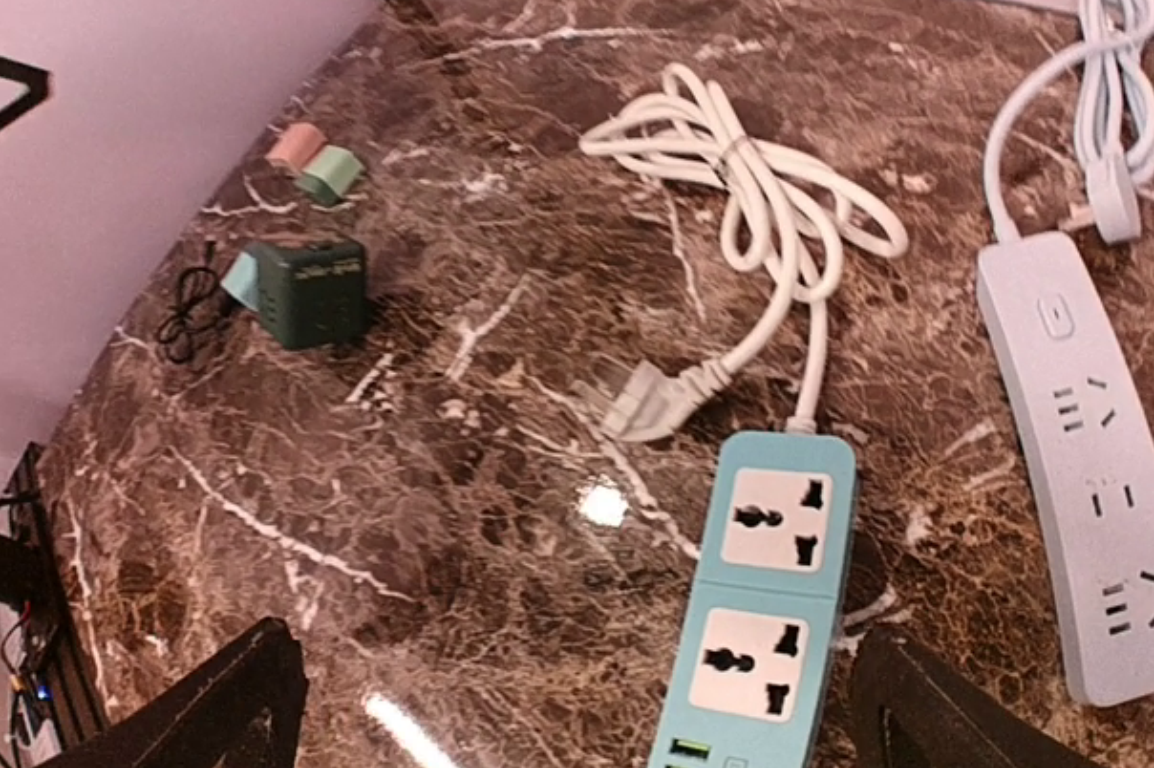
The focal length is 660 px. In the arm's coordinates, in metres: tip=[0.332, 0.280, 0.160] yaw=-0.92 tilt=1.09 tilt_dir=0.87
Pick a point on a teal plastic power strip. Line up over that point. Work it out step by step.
Teal plastic power strip: at (746, 692)
Where the gripper would land: (729, 694)
Gap right in the picture ≈ 0.005 m
Gap up in the picture ≈ 0.000 m
Picture right, in the arm's axes = (cos(yaw), sin(yaw)) = (cos(-0.92), sin(-0.92)) = (0.606, -0.796)
Picture up, in the arm's axes = (-sin(yaw), cos(yaw)) = (0.796, 0.606)
Move = gap right × picture right + gap up × picture up = 0.005 × (0.606, -0.796) + 0.000 × (0.796, 0.606) = (0.003, -0.004) m
Target = tip + move = (0.332, 0.280) + (0.003, -0.004) = (0.335, 0.276) m
Length of the move = √(0.003² + (-0.004)²) = 0.005 m
Lined up before moving (within 0.02 m)? 0.005 < 0.02, so yes
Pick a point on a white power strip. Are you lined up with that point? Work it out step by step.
White power strip: at (1082, 469)
Where the gripper would land: (729, 694)
Gap right in the picture ≈ 0.128 m
Gap up in the picture ≈ 0.048 m
Picture right, in the arm's axes = (cos(yaw), sin(yaw)) = (cos(-0.92), sin(-0.92)) = (0.606, -0.796)
Picture up, in the arm's axes = (-sin(yaw), cos(yaw)) = (0.796, 0.606)
Move = gap right × picture right + gap up × picture up = 0.128 × (0.606, -0.796) + 0.048 × (0.796, 0.606) = (0.116, -0.073) m
Target = tip + move = (0.332, 0.280) + (0.116, -0.073) = (0.448, 0.207) m
Length of the move = √(0.116² + (-0.073)²) = 0.137 m
Lined up (within 0.02 m)? 0.137 ≥ 0.02, so no
